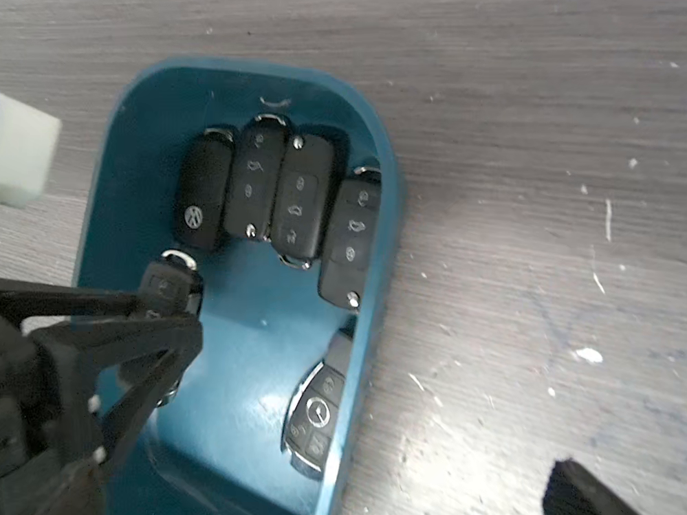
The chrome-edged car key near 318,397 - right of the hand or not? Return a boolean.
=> false
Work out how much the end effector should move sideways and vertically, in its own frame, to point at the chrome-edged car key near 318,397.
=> left by 12 millimeters, down by 97 millimeters
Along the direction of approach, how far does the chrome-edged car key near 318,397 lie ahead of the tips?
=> about 114 millimeters
